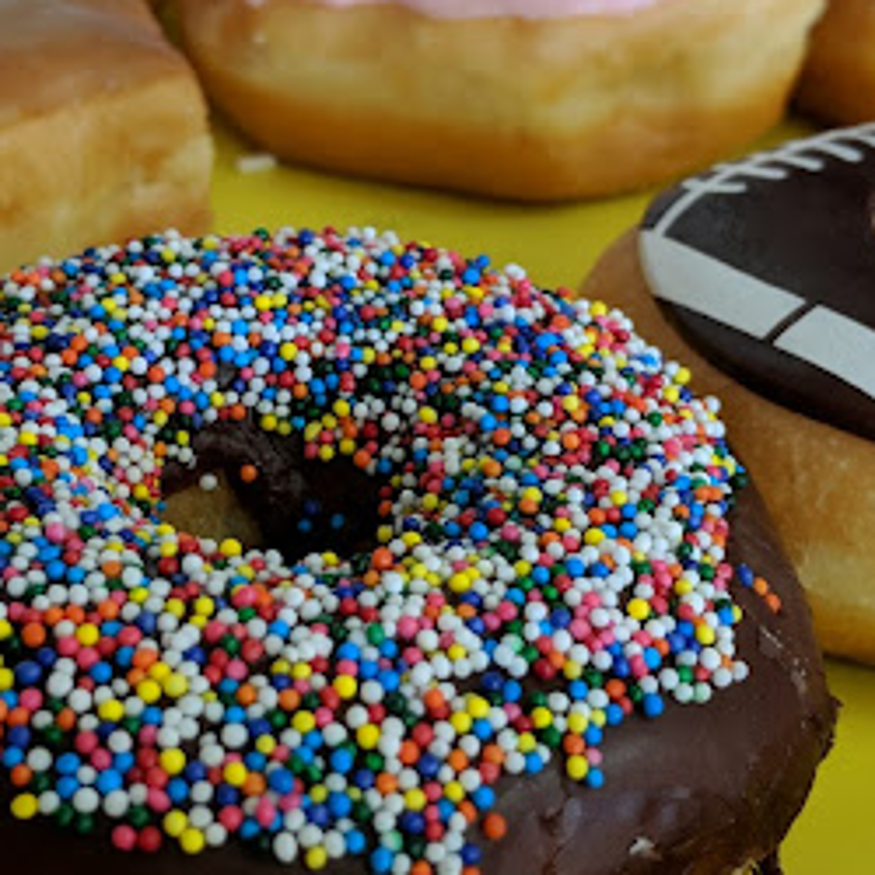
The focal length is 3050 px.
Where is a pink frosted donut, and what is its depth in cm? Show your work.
Pixel: (491, 15)
Opposite edges: (176, 1), (806, 29)
Span in the image = √((806 − 176)² + (29 − 1)²) = 631 px
Real span ≈ 8.5 cm
Depth = focal length × real span / span in the image = 3050 × 8.5 / 631 = 41.1 cm
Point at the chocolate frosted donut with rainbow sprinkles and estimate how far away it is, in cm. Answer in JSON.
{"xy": [243, 673], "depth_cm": 26.3}
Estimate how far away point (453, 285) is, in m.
0.325
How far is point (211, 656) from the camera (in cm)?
26.4
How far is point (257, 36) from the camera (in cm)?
41.0
